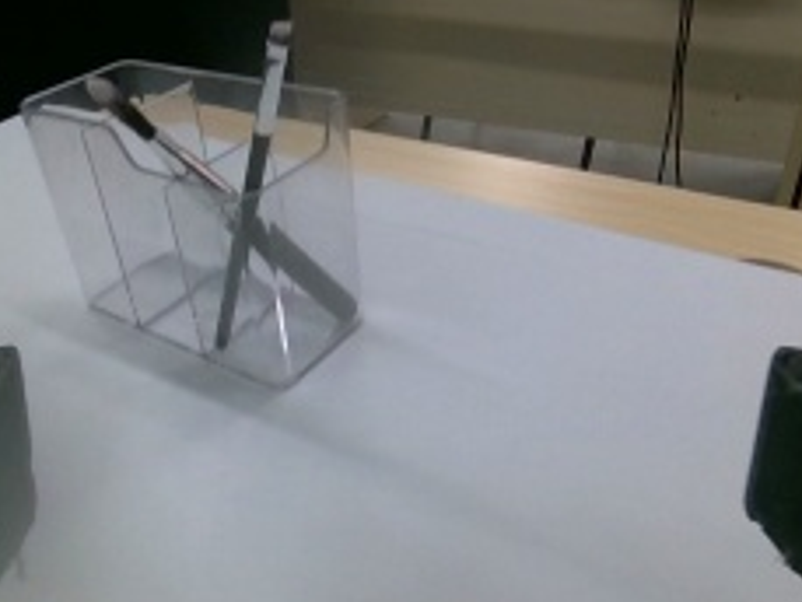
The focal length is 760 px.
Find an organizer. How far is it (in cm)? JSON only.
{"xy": [211, 264], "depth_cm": 27.8}
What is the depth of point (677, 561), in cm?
21.9
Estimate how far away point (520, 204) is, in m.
0.45
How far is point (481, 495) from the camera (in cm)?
24.7
